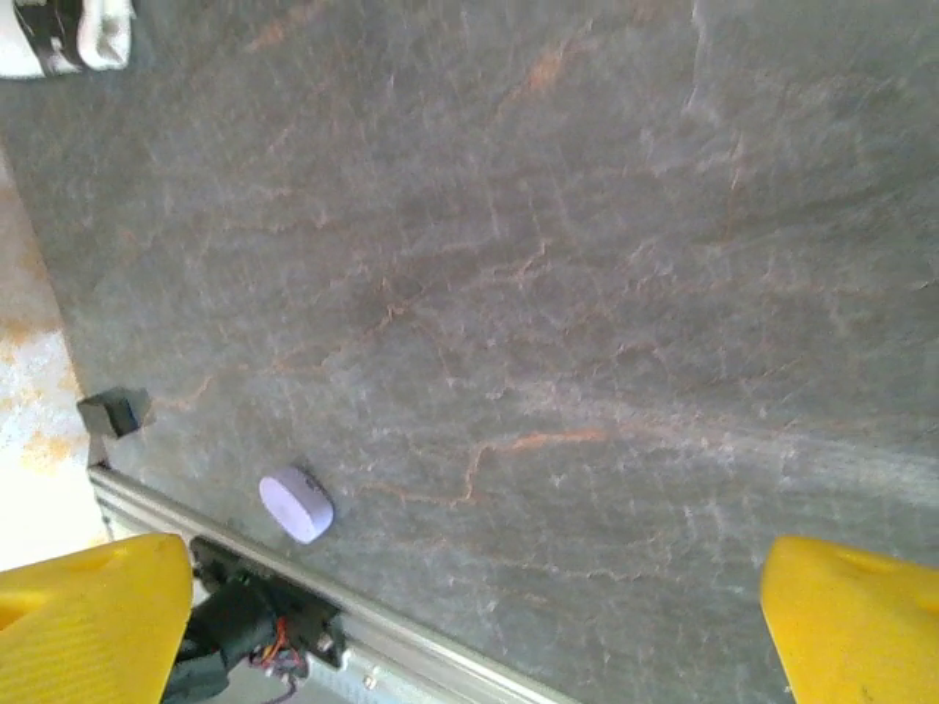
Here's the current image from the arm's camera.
- I want to know the distance between the gripper fingertips and the white cloth @ [50, 37].
a: 122 mm
b: 234 mm
c: 447 mm
d: 854 mm
- c
